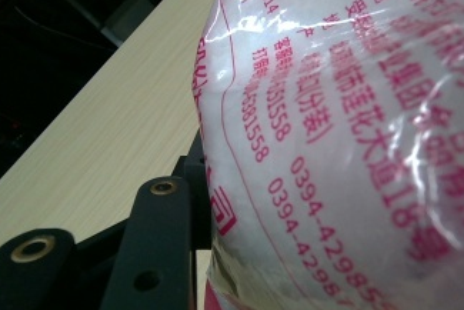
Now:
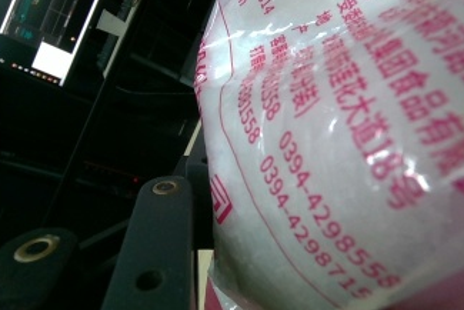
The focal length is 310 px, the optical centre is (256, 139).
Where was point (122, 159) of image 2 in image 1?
[3, 97]
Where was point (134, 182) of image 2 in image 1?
[14, 128]
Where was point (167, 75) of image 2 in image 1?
[88, 19]
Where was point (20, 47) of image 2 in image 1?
out of view
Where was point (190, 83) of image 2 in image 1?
[112, 38]
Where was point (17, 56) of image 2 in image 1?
out of view
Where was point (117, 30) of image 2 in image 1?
out of view
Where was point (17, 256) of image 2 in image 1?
on the gripper
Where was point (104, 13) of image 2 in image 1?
out of view
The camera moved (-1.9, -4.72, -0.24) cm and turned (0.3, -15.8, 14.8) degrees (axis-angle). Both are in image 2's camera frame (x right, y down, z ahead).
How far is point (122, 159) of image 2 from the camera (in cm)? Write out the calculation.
Same point in image 1: (3, 97)
Lens distortion: small
With the camera's turn undone = (3, 97) rotated by (-0.3, 15.8, -14.8) degrees = (119, 151)
Disparity in y = 151 − 159 = -8 px, too small to triangulate
Depth by eye ≈ 179.5 cm
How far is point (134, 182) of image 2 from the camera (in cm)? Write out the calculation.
Same point in image 1: (14, 128)
Lens distortion: small
With the camera's turn undone = (14, 128) rotated by (-0.3, 15.8, -14.8) degrees = (133, 174)
Disparity in y = 174 − 182 = -8 px, too small to triangulate
Depth by eye ≈ 190.8 cm
